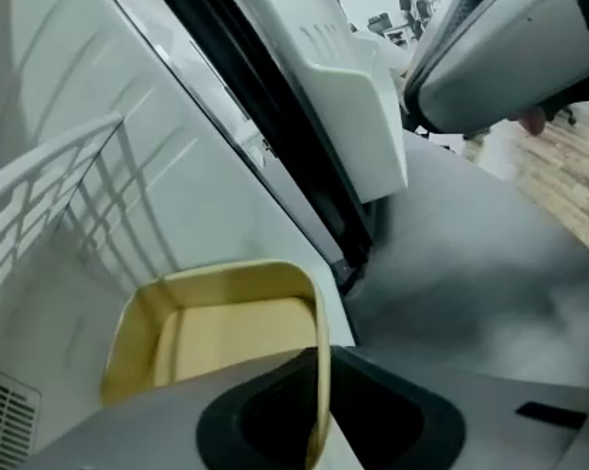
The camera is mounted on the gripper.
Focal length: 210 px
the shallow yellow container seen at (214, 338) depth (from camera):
15.3 cm
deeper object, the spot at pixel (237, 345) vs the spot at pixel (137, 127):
The spot at pixel (237, 345)
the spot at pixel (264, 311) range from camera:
15.1 cm
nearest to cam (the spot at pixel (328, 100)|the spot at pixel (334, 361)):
The spot at pixel (334, 361)
